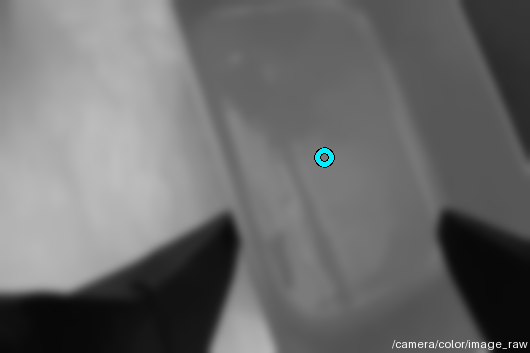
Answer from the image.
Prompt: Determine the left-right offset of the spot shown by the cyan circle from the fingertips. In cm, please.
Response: It's 0.3 centimeters to the left.

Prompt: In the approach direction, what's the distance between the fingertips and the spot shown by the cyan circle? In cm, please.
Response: 12.0 centimeters forward.

